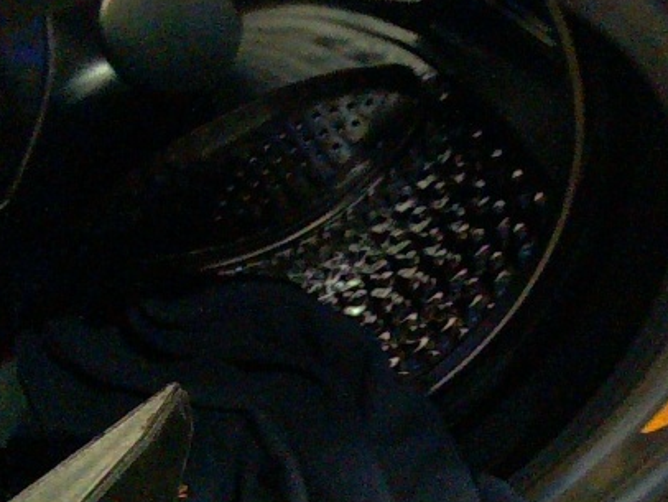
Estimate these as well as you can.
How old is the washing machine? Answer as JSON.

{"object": "washing machine", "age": null, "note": "Can't tell its age from the photo."}

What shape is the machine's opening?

Round

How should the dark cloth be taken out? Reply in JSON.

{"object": "dark cloth", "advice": "Grip a loose fold firmly and pull it slowly out through the opening, without snagging it on the rim."}

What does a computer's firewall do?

It monitors network traffic and blocks connections that its rules don't allow.

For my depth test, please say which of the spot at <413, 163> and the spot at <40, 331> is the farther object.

spot at <413, 163>

